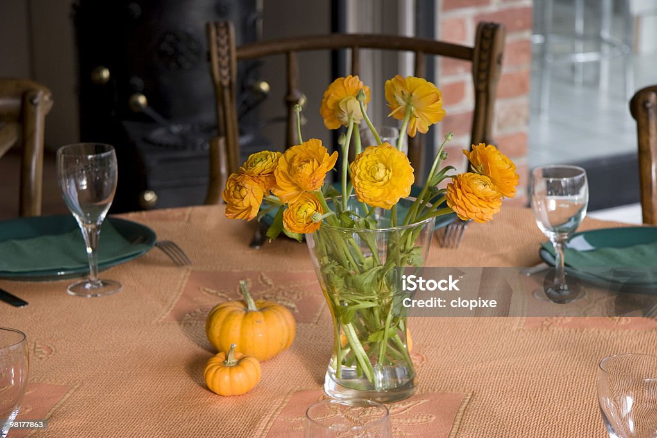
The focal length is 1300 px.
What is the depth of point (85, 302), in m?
1.382
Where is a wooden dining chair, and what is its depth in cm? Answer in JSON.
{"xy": [329, 43], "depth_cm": 201.1}
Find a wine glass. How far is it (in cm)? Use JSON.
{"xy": [88, 203], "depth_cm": 140.6}
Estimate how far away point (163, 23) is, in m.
3.014
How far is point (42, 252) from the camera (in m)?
1.499
